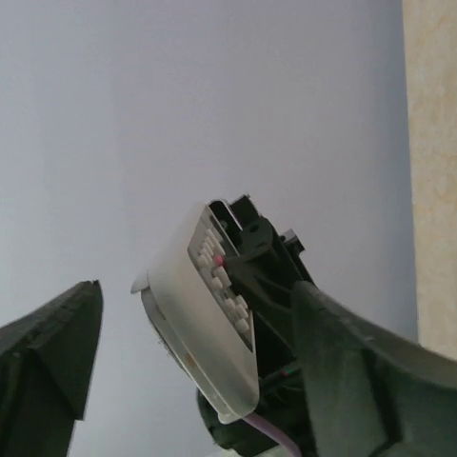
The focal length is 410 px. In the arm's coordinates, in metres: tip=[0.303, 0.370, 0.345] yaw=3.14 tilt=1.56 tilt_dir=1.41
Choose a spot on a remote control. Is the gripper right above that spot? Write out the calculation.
Remote control: pixel (200, 316)
Going straight down, the gripper lands at: (211, 287)
Error right in the picture ~ -0.017 m
Error up in the picture ~ 0.026 m (as if seen from straight overhead; perspective puts the point's pixel below the landing spot)
Picture right, in the arm's axes = (cos(yaw), sin(yaw)) = (cos(3.14), sin(3.14)) = (-1.000, 0.002)
Picture up, in the arm's axes = (-sin(yaw), cos(yaw)) = (-0.002, -1.000)
Move = error right * picture right + error up * picture up = -0.017 * (-1.000, 0.002) + 0.026 * (-0.002, -1.000) = (0.017, -0.026) m
Target = tip + move = (0.303, 0.370) + (0.017, -0.026) = (0.320, 0.344) m
Length of the move = sqrt(0.017**2 + (-0.026)**2) = 0.031 m
Lined up (within 0.02 m)? 0.031 >= 0.02, so no
